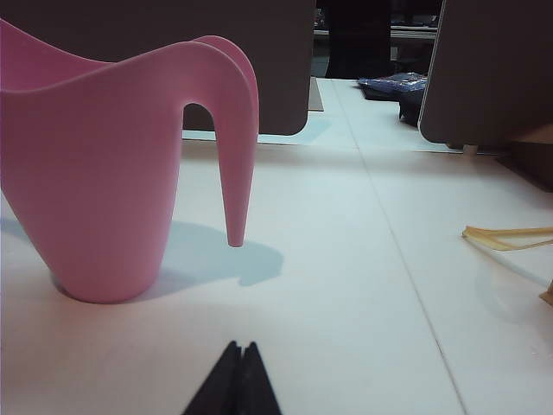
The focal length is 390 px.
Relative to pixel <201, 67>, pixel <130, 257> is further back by 8.1 cm.
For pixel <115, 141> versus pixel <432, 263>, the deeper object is pixel <432, 263>.
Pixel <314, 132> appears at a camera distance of 82.5 cm.
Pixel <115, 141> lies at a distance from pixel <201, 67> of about 7.3 cm.
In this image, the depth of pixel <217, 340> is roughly 31.1 cm.
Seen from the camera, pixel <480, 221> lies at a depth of 51.0 cm.
